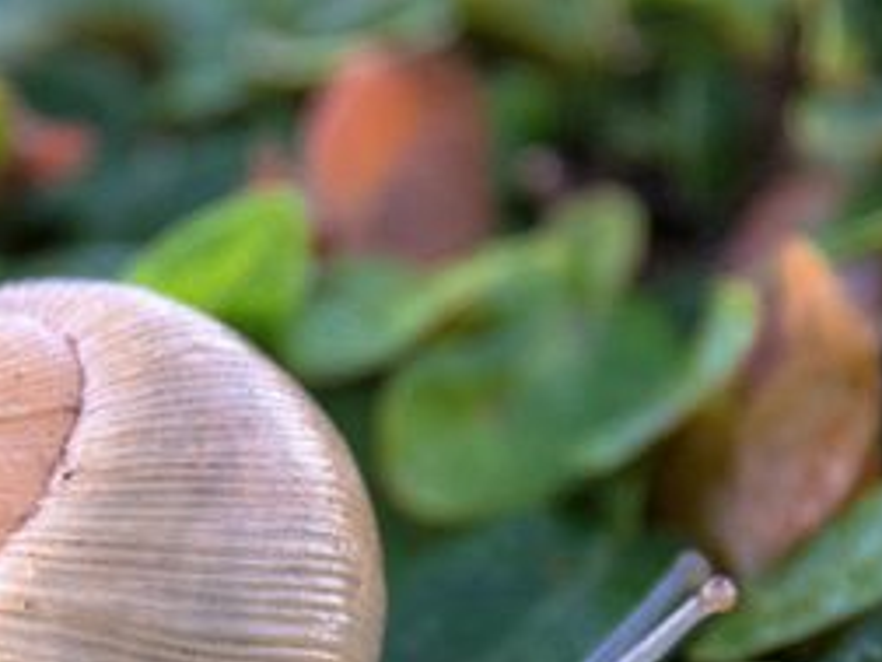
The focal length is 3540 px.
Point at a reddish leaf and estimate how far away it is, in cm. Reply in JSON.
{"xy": [785, 422], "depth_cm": 18.2}
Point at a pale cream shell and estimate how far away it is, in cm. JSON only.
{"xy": [50, 590], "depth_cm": 15.5}
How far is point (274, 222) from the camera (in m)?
0.184
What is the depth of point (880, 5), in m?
0.201
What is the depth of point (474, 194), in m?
0.207
